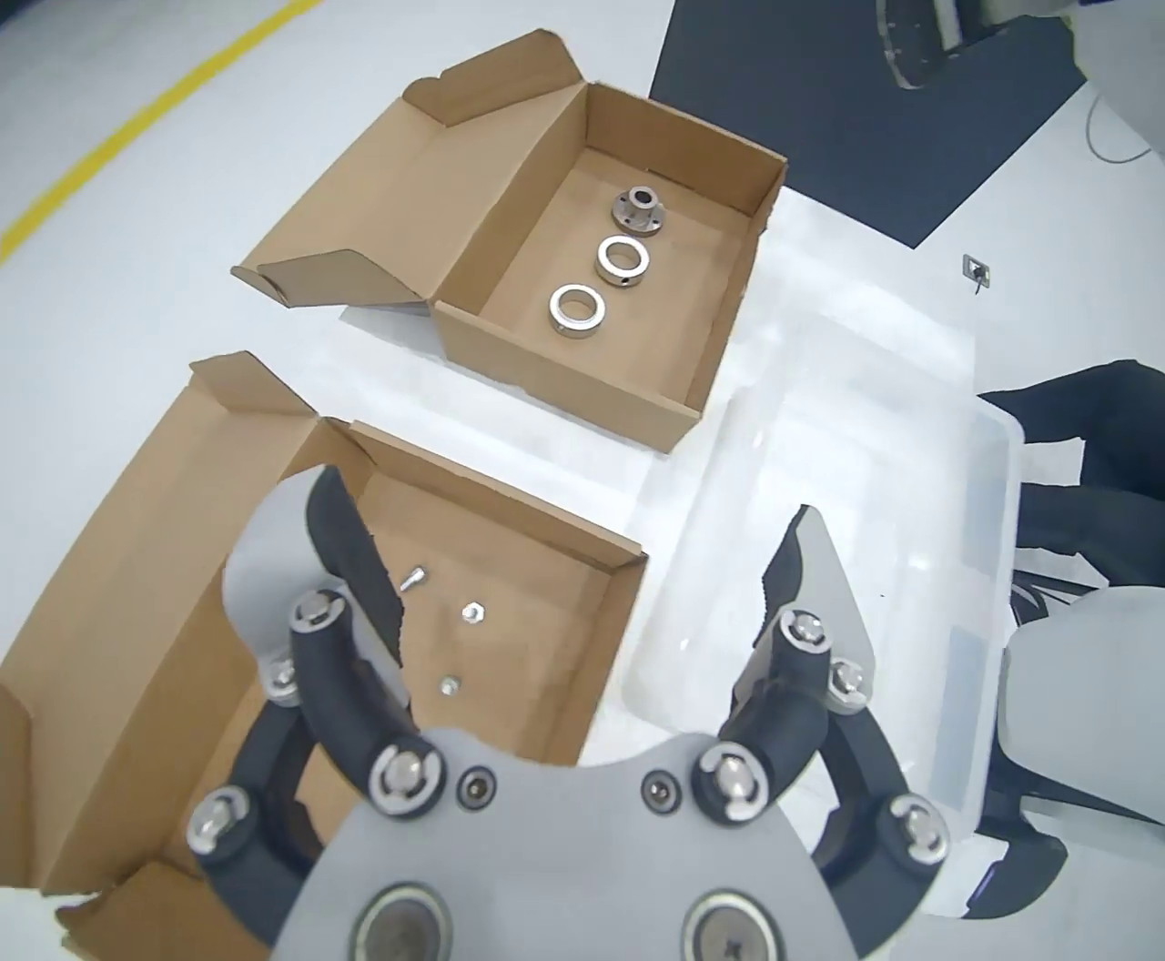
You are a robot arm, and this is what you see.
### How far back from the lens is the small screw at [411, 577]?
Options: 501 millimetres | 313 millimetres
313 millimetres

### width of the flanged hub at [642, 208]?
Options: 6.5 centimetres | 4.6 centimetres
4.6 centimetres

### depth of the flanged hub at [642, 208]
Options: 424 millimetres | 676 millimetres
424 millimetres

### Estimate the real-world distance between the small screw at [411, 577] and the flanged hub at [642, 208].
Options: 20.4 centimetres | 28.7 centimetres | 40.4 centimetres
40.4 centimetres

